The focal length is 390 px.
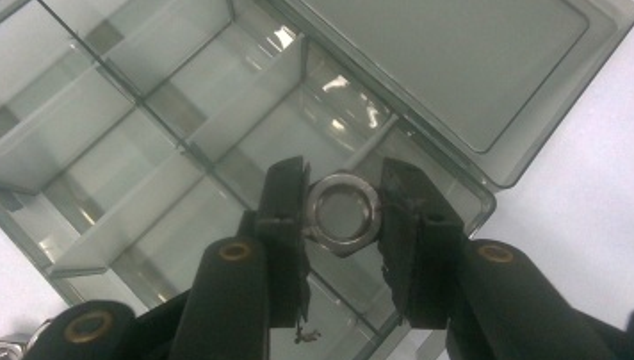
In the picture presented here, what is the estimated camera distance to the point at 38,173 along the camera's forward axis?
162mm

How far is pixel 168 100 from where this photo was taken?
184 mm

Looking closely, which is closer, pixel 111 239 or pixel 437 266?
pixel 437 266

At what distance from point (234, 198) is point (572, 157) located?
0.162 m

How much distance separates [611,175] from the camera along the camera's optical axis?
0.187 metres

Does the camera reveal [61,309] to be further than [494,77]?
No

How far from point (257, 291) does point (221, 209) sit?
11.9 centimetres

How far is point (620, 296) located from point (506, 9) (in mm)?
146

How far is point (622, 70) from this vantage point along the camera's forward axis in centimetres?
19.7

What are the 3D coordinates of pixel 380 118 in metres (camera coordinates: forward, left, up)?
(0.186, -0.030, 0.030)

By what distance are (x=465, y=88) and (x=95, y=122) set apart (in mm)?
173

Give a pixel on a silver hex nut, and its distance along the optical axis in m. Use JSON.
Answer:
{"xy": [2, 359], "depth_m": 0.155}

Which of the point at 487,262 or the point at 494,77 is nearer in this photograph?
the point at 487,262

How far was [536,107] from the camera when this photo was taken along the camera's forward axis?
0.618ft

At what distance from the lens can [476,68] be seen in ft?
0.629

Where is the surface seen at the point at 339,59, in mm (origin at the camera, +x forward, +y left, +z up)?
(148, -8, 46)

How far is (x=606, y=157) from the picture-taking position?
0.189 meters

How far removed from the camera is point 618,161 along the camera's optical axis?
0.618ft
